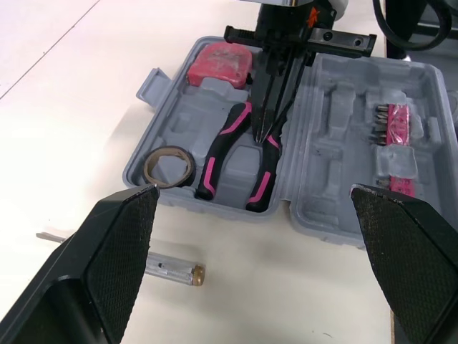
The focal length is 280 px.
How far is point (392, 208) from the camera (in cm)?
7.8
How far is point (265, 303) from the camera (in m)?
0.177
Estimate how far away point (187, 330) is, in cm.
16.9
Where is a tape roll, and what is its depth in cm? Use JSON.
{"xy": [167, 150], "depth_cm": 23.2}
